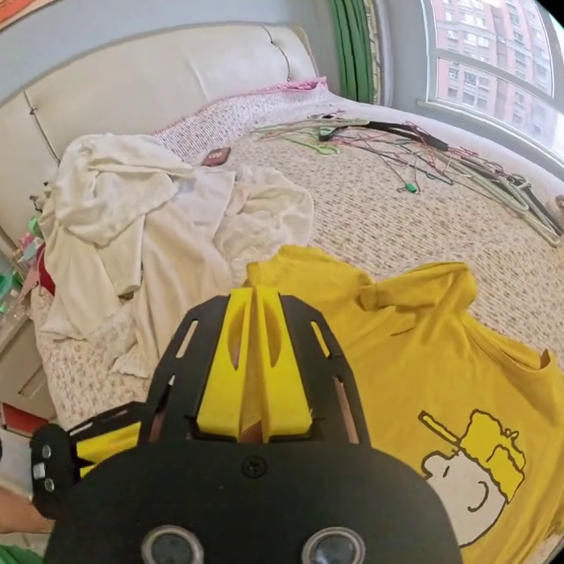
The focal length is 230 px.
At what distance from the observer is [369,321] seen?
0.948 ft

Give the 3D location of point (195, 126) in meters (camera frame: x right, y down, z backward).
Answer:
(-0.359, -0.694, -0.817)

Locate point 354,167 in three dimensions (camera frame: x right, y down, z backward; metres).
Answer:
(0.218, -0.337, -0.610)

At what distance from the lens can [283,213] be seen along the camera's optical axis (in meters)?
0.435

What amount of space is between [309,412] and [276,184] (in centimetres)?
50.7

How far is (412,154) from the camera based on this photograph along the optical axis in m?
0.655

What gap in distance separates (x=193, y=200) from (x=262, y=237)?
16.3 cm

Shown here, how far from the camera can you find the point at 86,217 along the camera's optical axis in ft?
0.924

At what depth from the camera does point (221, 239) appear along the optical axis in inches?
13.33

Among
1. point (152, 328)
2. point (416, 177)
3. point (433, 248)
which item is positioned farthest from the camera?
point (416, 177)

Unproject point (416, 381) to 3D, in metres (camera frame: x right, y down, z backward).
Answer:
(0.169, 0.118, -0.237)

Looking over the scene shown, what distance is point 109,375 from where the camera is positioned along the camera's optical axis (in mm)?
253

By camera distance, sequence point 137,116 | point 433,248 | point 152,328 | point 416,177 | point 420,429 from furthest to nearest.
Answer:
point 137,116, point 416,177, point 433,248, point 152,328, point 420,429

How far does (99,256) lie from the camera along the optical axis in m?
0.295

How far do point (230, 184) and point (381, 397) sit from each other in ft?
1.595

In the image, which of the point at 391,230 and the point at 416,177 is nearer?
the point at 391,230

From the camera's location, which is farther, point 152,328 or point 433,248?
point 433,248

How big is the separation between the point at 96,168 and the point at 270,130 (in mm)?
783

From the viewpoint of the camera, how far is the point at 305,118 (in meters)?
0.907

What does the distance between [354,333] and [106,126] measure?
1.105 m

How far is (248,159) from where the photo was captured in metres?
0.721

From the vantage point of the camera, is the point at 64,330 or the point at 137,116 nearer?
the point at 64,330
